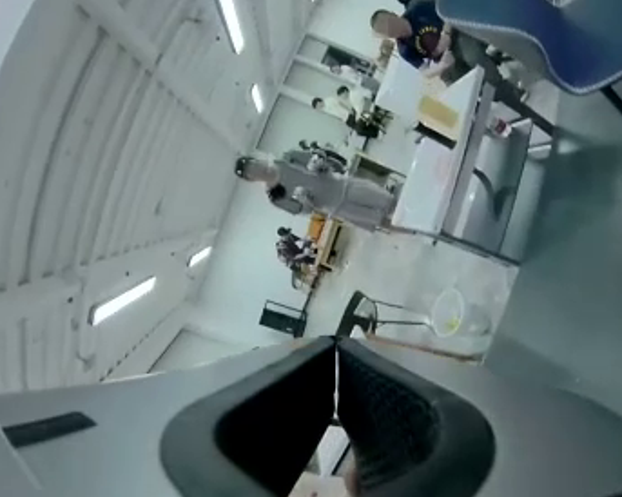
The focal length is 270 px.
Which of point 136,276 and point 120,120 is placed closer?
point 120,120

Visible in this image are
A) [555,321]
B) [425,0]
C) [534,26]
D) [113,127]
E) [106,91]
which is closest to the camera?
[534,26]

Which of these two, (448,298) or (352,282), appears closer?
(448,298)

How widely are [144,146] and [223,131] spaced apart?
1686 millimetres

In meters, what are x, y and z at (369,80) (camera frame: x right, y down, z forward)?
(0.991, -2.950, 4.188)

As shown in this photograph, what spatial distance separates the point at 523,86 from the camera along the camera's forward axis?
1.40m

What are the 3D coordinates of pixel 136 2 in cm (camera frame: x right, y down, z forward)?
(-132.0, -168.1, 133.2)

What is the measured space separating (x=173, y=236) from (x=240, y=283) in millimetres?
1409

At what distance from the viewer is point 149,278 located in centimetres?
301.2

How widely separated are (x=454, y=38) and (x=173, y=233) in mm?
4251

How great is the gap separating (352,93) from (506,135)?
3919 mm

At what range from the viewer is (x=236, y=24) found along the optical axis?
7.596 ft

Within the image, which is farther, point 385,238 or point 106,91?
point 385,238

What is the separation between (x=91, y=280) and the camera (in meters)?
2.26

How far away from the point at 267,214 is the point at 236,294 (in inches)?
59.77

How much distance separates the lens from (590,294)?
2.065 feet

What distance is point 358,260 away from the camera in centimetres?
385.3

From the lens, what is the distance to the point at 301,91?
429.9 cm

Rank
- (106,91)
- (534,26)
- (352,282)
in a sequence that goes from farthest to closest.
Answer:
(352,282), (106,91), (534,26)

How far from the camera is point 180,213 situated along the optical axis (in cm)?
402.9

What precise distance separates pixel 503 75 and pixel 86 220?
3.72m

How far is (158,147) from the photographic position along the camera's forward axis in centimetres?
272.0

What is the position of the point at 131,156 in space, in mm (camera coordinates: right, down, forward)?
(-1745, -819, 2320)
